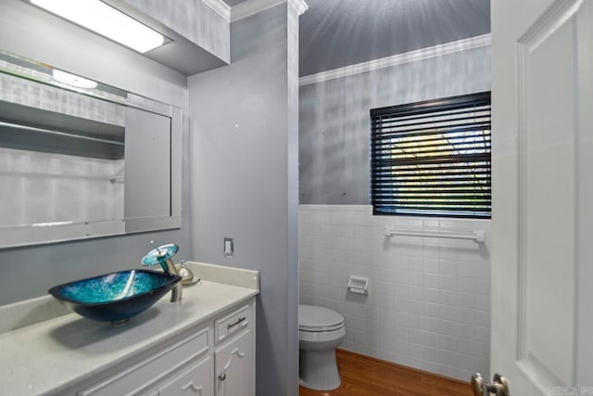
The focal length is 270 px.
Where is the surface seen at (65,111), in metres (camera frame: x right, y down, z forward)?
(-1.08, -0.40, 1.29)

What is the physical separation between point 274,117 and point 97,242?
114cm

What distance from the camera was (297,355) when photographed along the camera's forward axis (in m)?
1.66

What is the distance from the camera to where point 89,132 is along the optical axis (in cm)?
138

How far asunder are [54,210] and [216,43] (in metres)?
1.22

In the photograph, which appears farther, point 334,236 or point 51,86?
point 334,236

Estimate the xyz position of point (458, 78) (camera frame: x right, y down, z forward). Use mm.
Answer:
(1213, -897, 2062)

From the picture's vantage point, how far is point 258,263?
64.1 inches

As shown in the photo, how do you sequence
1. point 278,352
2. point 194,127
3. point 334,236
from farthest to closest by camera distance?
point 334,236
point 194,127
point 278,352

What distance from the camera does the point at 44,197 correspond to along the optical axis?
1219 millimetres

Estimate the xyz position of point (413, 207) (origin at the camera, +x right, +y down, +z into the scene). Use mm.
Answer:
(958, 76, 2246)

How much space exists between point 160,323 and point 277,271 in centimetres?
64

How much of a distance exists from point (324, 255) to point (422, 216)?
92 cm

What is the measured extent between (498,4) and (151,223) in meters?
1.78

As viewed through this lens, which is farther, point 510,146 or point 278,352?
point 278,352

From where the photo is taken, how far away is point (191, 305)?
1.34 m

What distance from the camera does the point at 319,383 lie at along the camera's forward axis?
6.46 feet

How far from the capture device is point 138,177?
1585 mm

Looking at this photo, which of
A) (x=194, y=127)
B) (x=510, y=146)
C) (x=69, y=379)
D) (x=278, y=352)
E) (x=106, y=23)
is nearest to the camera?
(x=510, y=146)

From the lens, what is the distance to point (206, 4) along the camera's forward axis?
5.08 ft

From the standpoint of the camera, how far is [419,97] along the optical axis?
219 centimetres

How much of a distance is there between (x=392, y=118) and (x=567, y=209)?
2.04 m
